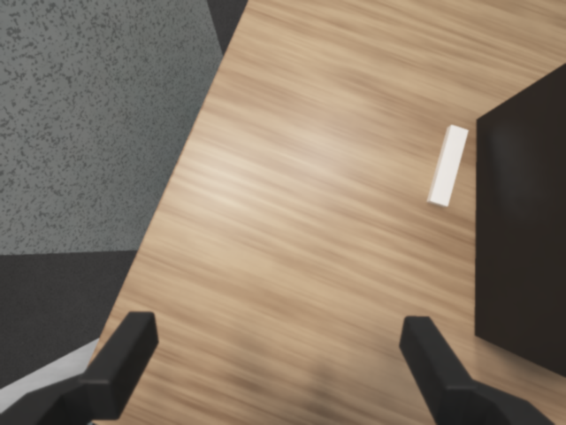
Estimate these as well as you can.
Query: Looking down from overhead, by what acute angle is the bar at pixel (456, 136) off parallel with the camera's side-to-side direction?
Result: 72 degrees
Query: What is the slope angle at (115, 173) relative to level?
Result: 90 degrees
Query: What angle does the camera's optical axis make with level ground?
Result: 84 degrees
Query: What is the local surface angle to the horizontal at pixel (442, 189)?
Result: 0 degrees
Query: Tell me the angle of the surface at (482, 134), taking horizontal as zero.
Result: 90 degrees
